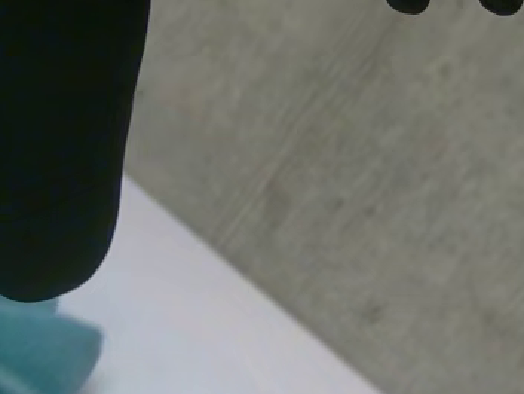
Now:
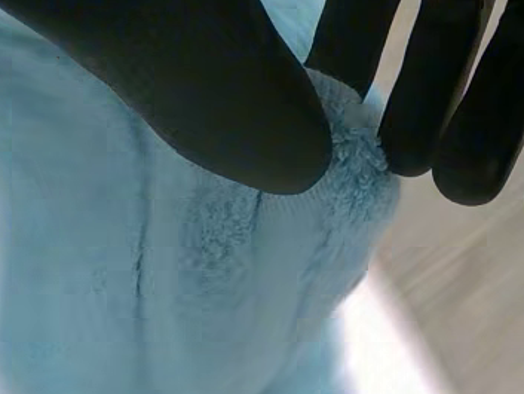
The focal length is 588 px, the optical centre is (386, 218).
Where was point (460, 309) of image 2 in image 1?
[278, 238]
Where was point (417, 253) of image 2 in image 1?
[226, 202]
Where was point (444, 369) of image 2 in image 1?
[280, 292]
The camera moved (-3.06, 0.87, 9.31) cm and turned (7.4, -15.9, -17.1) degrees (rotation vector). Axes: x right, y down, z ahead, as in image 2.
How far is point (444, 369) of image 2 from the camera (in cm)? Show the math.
Same point in image 1: (280, 292)
Lens distortion: small
With the camera's turn undone = (280, 292) rotated by (-7.4, 15.9, 17.1) degrees = (413, 358)
Shift in x = 413 - 444 = -31 px
Pixels from centre = 413 - 386 = 27 px
Depth = (focal length * move right - pixels from centre * move ahead) / shift = (588 * (-3.06) - 27 * 9.31) / (-31) = (-1799.28 - 251.37) / (-31) = -2050.65 / (-31) = 66.2 cm
